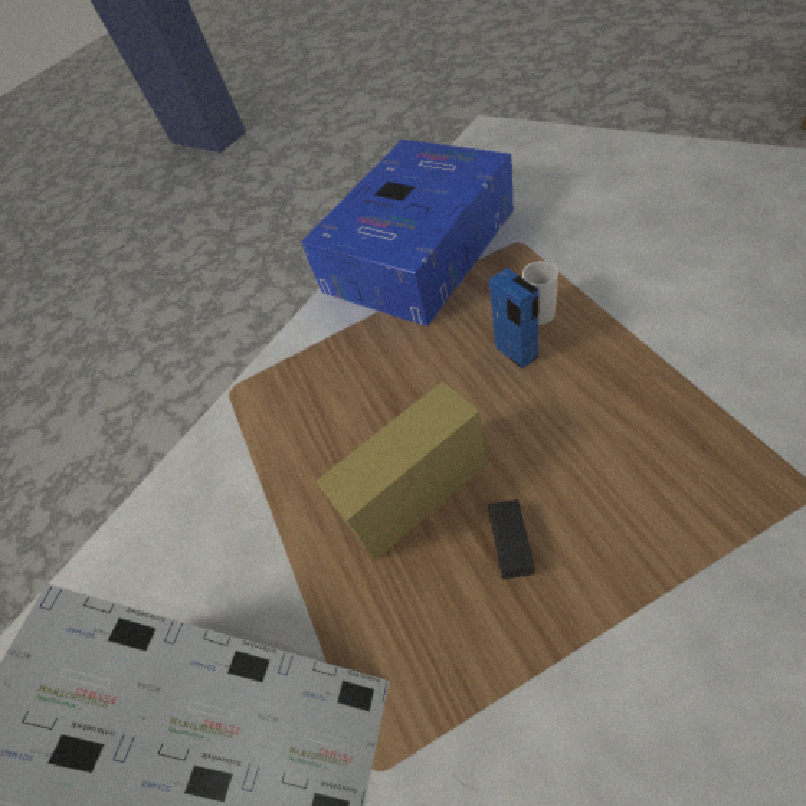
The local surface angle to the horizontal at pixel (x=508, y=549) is 0 deg.
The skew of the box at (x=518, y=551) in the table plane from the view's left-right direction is 85 deg.
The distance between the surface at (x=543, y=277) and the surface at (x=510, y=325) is 3 in.
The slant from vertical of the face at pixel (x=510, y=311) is 0 deg.
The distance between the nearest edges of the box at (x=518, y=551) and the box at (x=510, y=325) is 5 in.
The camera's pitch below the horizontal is 53 deg.
